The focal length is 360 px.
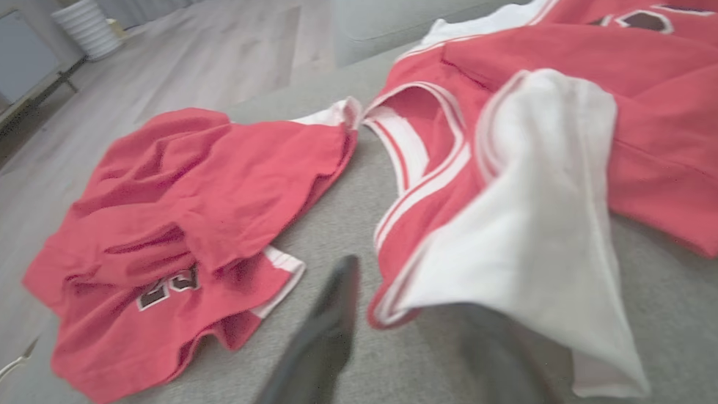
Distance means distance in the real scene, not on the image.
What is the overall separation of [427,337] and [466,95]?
13.1 cm

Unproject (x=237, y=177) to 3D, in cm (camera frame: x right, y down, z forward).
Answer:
(-8.5, -1.7, 26.9)

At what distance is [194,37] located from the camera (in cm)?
244.0

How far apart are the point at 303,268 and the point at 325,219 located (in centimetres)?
3.5

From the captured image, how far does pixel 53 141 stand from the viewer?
6.079 ft

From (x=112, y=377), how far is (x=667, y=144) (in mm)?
274

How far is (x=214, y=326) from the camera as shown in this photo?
174mm

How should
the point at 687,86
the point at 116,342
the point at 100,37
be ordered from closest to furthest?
the point at 687,86, the point at 116,342, the point at 100,37

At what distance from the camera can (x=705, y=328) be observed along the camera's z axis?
114mm

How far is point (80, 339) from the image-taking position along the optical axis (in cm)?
19.3

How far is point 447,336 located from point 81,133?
2133 millimetres

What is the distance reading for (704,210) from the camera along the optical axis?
0.406 ft

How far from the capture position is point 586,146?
0.470ft

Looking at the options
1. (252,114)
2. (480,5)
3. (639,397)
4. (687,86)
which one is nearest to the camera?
(639,397)

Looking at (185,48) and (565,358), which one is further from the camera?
(185,48)

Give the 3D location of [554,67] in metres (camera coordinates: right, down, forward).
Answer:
(0.100, -0.070, 0.179)

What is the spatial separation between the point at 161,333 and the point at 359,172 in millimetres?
142

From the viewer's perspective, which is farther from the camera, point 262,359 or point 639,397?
point 262,359

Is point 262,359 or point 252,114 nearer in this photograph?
point 262,359

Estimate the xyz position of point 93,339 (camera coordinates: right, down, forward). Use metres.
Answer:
(-0.138, 0.072, 0.192)

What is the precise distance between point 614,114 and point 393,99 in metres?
0.150

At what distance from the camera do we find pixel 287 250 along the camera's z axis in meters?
0.210

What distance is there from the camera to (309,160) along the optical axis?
9.90 inches
